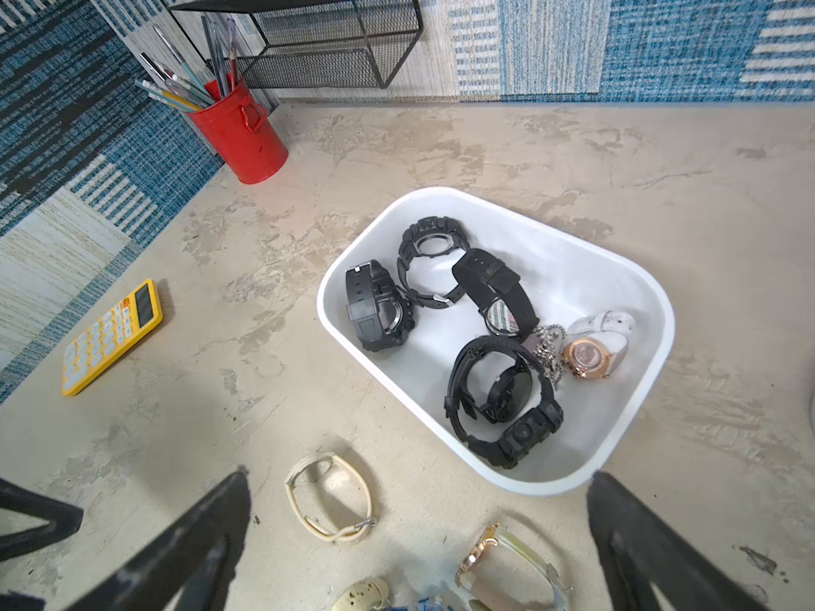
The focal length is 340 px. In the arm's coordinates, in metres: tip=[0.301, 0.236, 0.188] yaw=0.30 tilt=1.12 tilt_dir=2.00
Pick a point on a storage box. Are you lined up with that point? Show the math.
Storage box: pixel (597, 266)
Going straight down, the gripper lands at: (487, 542)
Gap right in the picture ≈ 0.103 m
Gap up in the picture ≈ 0.157 m
Picture right, in the arm's axes = (cos(yaw), sin(yaw)) = (cos(0.30), sin(0.30)) = (0.955, 0.296)
Picture up, in the arm's axes = (-sin(yaw), cos(yaw)) = (-0.296, 0.955)
Move = gap right × picture right + gap up × picture up = 0.103 × (0.955, 0.296) + 0.157 × (-0.296, 0.955) = (0.052, 0.180) m
New position = tip + move = (0.301, 0.236) + (0.052, 0.180) = (0.353, 0.416) m
Distance to move = √(0.052² + 0.180²) = 0.187 m
Lined up (within 0.02 m)? 0.187 ≥ 0.02, so no
